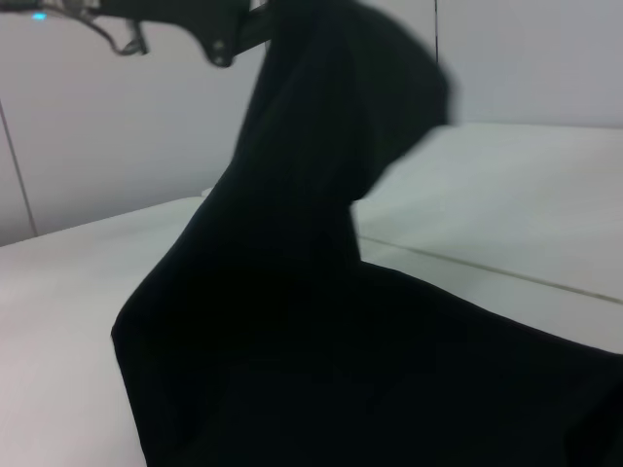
### If you measured from the camera, how much farther would pixel (48, 292) be than pixel (325, 396) in cm? Just the number.
20.9

